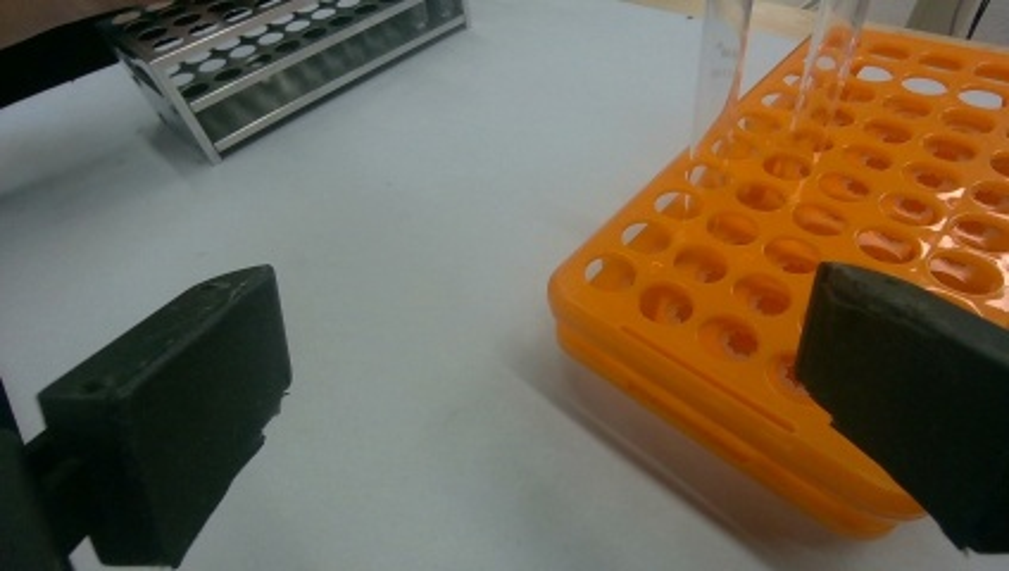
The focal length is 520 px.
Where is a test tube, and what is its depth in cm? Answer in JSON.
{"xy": [719, 79], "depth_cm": 18.6}
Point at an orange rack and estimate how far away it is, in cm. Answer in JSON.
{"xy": [681, 291], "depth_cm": 17.4}
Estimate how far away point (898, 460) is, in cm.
7.0
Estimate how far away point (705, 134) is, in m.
0.203
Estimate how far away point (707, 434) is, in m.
0.165
